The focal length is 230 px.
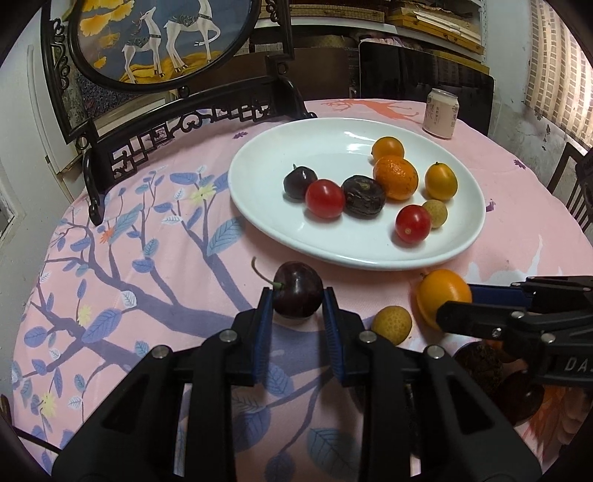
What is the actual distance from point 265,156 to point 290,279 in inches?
6.94

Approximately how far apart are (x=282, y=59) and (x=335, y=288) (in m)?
0.385

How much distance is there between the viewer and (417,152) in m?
0.254

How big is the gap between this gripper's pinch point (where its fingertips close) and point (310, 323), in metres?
0.023

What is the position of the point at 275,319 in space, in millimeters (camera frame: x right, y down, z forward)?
(-13, 53, 138)

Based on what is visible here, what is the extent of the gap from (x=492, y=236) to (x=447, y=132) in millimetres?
262

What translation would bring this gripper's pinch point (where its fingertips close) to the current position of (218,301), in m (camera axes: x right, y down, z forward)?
(-0.054, 0.011, 0.016)

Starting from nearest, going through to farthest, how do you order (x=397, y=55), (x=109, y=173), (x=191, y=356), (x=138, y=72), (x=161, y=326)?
(x=191, y=356)
(x=161, y=326)
(x=138, y=72)
(x=109, y=173)
(x=397, y=55)

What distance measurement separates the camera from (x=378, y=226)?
181mm

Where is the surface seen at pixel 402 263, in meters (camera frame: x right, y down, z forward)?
(0.061, 0.016, 0.120)

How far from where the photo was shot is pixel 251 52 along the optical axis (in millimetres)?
806

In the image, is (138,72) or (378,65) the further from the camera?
(378,65)

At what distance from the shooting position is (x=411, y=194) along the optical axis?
0.192m

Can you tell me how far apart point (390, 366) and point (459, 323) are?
0.065m

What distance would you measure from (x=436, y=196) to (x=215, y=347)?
0.222 metres

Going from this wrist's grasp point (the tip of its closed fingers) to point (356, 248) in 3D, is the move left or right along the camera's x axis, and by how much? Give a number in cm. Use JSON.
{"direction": "right", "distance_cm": 4.5}

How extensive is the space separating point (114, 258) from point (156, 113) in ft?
0.739

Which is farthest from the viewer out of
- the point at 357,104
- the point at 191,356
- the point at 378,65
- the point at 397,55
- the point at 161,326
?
the point at 378,65

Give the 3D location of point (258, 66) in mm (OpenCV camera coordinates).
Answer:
(-171, -768, 826)

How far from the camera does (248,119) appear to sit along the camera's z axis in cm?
36.3

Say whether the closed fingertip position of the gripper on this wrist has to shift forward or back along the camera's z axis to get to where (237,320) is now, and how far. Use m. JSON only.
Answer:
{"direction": "back", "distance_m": 0.036}

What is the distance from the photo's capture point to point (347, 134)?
291mm

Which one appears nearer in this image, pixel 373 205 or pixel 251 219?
pixel 251 219

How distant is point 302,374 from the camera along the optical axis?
11.3 centimetres

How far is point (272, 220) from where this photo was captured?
0.180 metres

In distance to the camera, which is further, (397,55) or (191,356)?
(397,55)

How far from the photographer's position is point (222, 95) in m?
0.306
